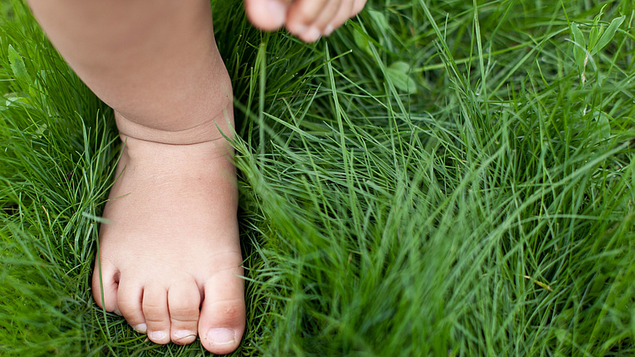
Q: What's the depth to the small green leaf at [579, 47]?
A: 0.198 meters
